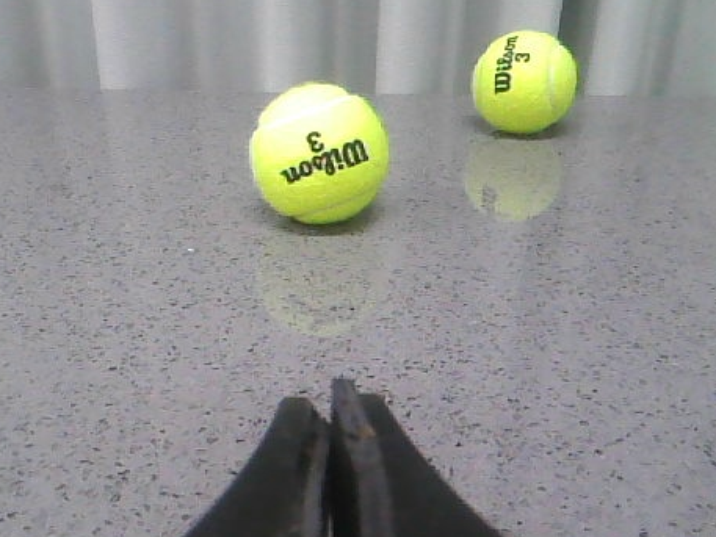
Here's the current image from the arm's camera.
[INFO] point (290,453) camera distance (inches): 4.0
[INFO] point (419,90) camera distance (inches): 25.8
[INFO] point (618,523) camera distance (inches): 8.1
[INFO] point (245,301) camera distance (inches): 12.3
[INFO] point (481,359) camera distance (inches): 10.9
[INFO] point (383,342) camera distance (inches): 11.2
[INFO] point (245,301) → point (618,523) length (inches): 6.5
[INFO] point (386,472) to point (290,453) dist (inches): 0.6
